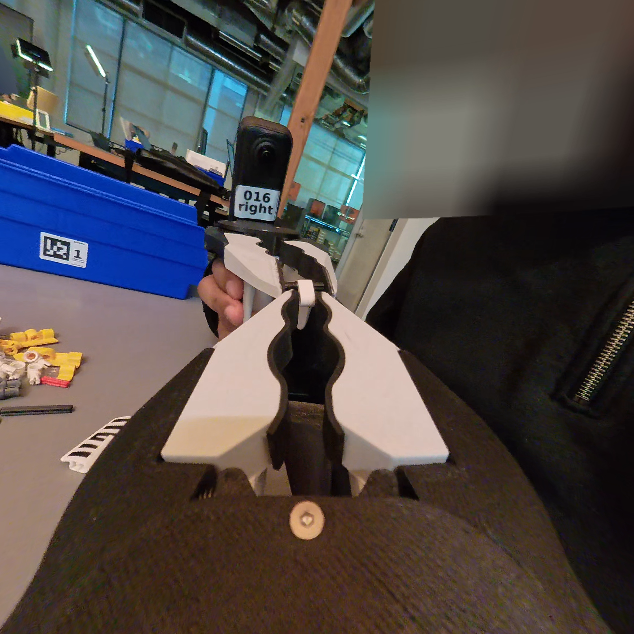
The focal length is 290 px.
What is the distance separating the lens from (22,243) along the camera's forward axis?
298mm

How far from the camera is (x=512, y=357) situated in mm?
209

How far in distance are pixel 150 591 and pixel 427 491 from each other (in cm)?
5.0

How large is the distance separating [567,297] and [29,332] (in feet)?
1.26

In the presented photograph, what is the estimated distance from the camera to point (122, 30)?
4.77 meters

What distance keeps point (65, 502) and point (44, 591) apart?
12.7 centimetres

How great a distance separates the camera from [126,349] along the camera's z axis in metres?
0.25

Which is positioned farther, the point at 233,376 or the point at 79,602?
the point at 233,376

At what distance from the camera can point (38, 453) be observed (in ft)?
0.49

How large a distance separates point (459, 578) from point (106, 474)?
0.07 metres

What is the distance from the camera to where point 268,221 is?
0.936 feet

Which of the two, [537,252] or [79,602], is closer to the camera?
[79,602]

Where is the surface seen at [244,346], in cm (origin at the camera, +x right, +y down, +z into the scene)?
(-2.4, 1.0, 9.6)

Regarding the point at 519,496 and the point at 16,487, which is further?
the point at 16,487

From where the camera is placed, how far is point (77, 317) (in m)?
0.27

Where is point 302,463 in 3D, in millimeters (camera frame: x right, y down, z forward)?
(-11, 109, 213)

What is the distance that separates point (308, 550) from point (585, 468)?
0.21m

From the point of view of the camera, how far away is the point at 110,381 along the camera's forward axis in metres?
0.21

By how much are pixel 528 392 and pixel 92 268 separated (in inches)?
17.23

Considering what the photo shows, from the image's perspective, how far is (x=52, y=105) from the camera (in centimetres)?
300.8

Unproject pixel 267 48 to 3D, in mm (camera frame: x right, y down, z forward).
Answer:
(-700, -3777, 4173)

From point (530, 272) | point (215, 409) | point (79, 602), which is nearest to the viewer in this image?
point (79, 602)

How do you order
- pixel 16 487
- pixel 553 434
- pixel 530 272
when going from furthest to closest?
pixel 530 272 → pixel 553 434 → pixel 16 487
